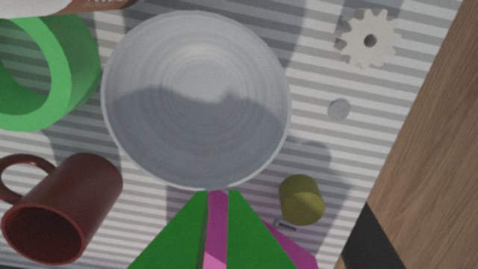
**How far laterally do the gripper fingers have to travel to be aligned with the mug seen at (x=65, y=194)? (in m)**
0.134 m to the left

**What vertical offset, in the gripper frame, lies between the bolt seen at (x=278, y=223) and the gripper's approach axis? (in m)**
0.147 m down

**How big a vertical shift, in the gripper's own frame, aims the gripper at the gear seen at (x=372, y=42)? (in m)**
0.049 m up

